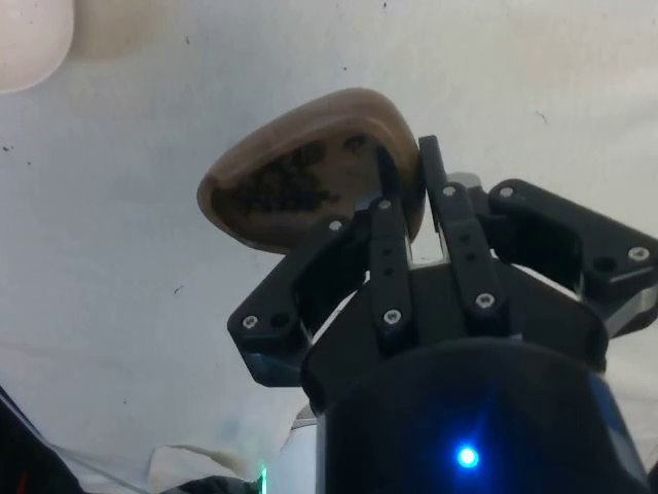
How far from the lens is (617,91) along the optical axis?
443 millimetres

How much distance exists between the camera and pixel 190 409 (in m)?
0.74

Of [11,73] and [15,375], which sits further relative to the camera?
[15,375]

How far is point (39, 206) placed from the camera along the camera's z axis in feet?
1.65

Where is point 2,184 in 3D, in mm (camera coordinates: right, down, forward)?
(-253, -57, 487)

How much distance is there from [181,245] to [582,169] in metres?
0.34

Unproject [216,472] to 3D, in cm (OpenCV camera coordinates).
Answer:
(-14.7, 27.5, 80.8)

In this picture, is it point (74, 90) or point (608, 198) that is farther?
point (608, 198)

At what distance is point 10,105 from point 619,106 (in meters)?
0.43

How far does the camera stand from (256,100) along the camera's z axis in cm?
43.9

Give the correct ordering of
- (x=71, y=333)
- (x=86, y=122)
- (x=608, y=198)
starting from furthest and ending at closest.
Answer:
(x=71, y=333) > (x=608, y=198) > (x=86, y=122)

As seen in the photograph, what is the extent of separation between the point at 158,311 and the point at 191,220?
0.421 feet

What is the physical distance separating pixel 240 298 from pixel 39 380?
0.26 meters

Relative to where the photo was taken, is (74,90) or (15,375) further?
(15,375)

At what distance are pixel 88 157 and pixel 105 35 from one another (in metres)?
0.10

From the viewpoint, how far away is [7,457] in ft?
3.49

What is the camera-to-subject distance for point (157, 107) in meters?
0.44

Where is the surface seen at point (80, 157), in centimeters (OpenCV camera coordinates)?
(-18.7, -7.5, 47.0)

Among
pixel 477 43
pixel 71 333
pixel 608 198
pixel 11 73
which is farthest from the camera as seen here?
pixel 71 333

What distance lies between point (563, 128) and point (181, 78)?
27.7 centimetres

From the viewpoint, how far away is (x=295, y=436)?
73.1 cm

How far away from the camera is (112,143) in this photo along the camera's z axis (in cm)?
46.2

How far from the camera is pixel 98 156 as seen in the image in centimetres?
47.1
